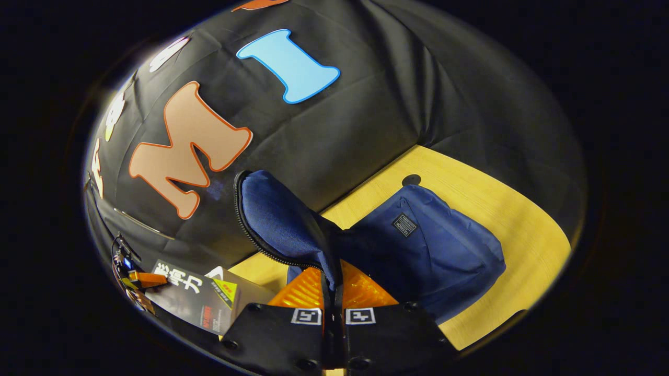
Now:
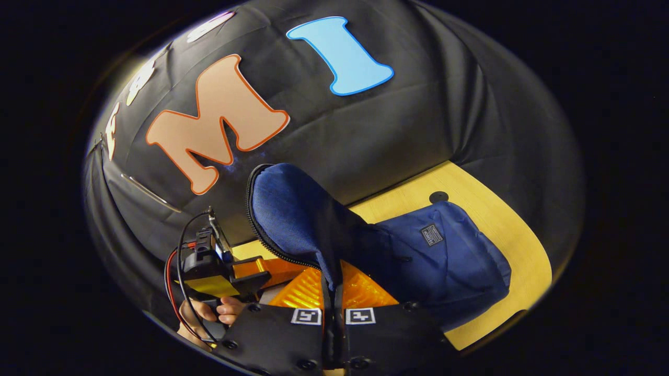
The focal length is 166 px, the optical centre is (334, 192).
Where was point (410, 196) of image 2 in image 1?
[384, 186]
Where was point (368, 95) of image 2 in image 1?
[320, 98]
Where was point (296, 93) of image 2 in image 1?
[253, 109]
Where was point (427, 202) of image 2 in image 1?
[399, 189]
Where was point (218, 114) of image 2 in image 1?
[188, 140]
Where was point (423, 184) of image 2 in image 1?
[395, 172]
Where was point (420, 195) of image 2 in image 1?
[394, 182]
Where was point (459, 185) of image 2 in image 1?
[432, 166]
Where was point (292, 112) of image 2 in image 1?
[254, 127]
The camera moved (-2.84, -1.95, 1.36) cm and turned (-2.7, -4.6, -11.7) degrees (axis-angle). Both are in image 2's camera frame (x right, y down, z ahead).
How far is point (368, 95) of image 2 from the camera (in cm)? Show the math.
In image 1: (320, 98)
Lens distortion: too large to triangulate
Depth ≈ 28.2 cm
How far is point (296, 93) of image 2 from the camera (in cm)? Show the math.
In image 1: (253, 109)
Lens distortion: too large to triangulate
Depth ≈ 26.7 cm
